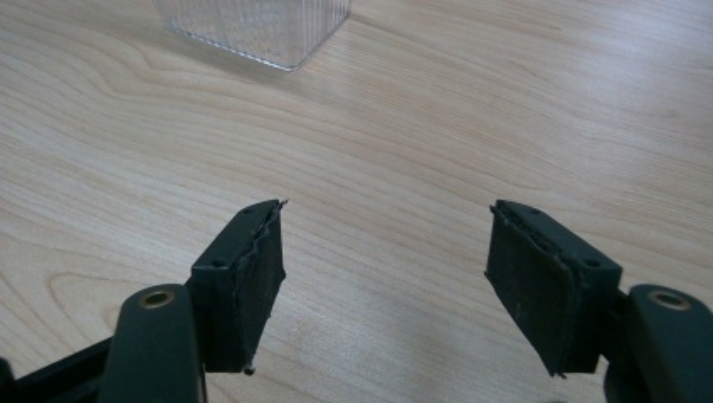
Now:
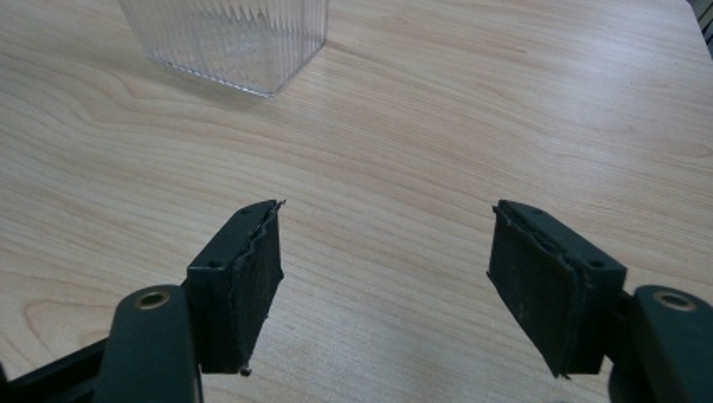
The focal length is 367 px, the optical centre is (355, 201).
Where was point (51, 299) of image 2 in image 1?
[74, 272]
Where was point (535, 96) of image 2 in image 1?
[569, 76]
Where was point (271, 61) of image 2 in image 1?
[295, 32]
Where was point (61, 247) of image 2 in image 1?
[82, 220]
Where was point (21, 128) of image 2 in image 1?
[40, 98]
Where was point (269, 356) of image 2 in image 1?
[293, 337]
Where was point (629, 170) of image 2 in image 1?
[669, 157]
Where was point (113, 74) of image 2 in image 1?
[131, 44]
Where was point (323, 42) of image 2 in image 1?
[347, 15]
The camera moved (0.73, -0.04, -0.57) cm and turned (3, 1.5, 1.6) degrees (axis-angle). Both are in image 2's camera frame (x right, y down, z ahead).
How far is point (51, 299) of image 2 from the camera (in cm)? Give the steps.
Match in image 1: (74, 272)
Lens distortion: small
With the camera's turn undone = (74, 272) rotated by (-3, -1.5, -1.6) degrees = (57, 302)
Shift in x = 57 - 51 = 6 px, too small to triangulate
Depth ≈ 14.1 cm
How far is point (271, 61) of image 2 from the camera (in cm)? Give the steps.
Match in image 1: (295, 32)
Lens distortion: small
With the camera's turn undone = (295, 32) rotated by (-3, -1.5, -1.6) degrees = (282, 56)
Shift in x = 282 - 271 = 11 px
Pixels from centre = 282 - 355 = -73 px
Depth = (focal length × move right - pixels from centre × move ahead) / shift = (367 × 0.73 - (-73) × (-0.57)) / 11 = (267.91 - 41.61) / 11 = 226.3 / 11 = 20.6 cm
